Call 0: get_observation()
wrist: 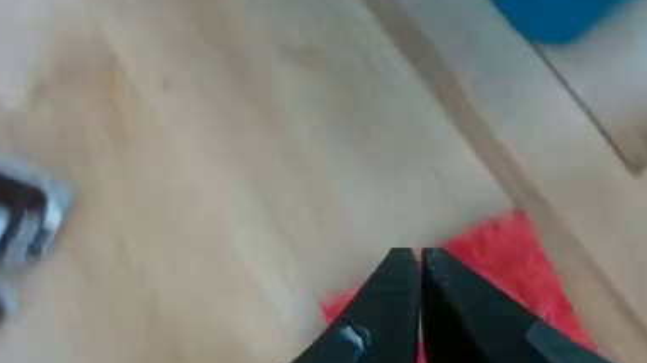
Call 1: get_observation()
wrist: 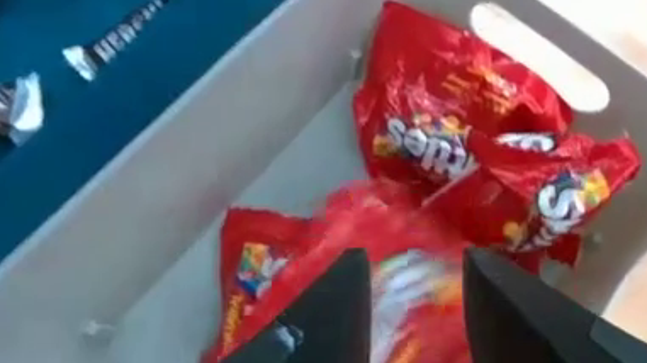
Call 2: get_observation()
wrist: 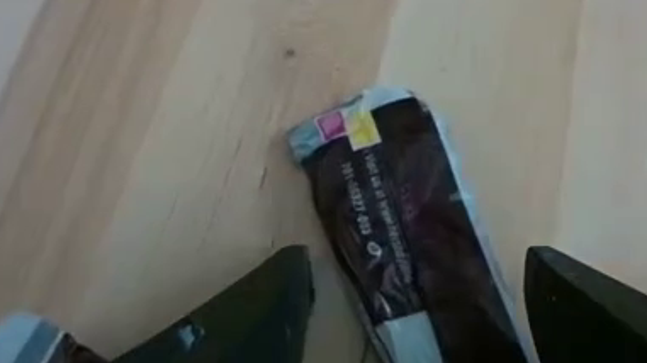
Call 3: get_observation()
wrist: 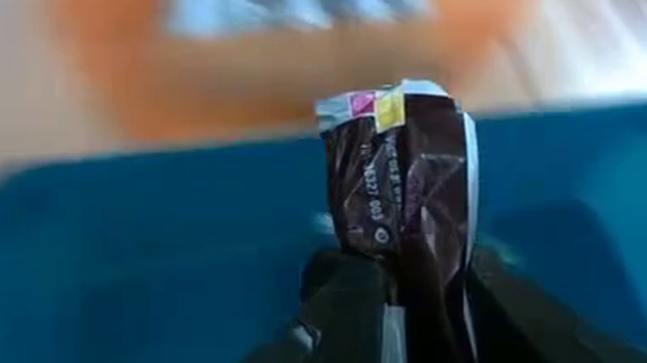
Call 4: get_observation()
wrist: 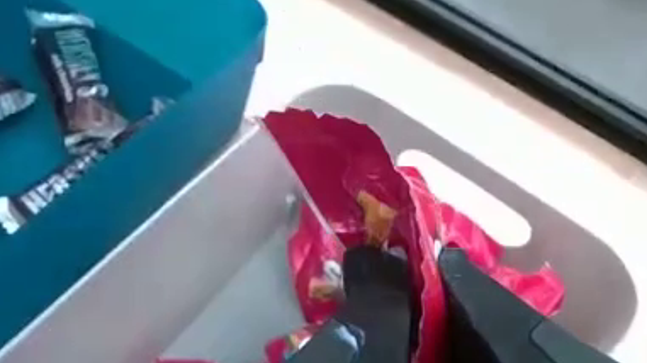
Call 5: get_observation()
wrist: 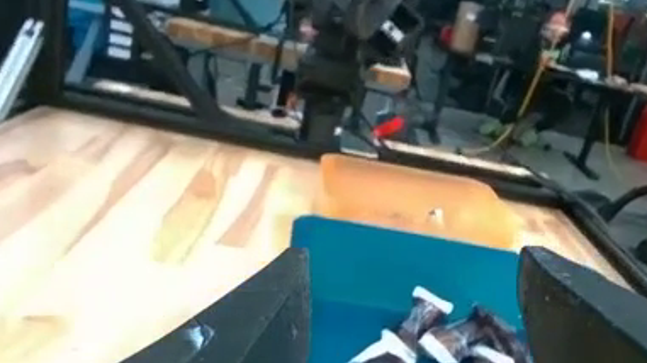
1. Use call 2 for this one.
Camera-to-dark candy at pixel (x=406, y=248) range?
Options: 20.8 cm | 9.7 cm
9.7 cm
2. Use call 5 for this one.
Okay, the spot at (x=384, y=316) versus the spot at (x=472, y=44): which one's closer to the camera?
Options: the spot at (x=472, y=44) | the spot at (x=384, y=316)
the spot at (x=384, y=316)
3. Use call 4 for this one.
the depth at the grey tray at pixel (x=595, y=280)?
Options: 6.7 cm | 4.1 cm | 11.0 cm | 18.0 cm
18.0 cm
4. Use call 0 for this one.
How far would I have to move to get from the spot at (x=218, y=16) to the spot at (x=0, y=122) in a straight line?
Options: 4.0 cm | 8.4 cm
8.4 cm
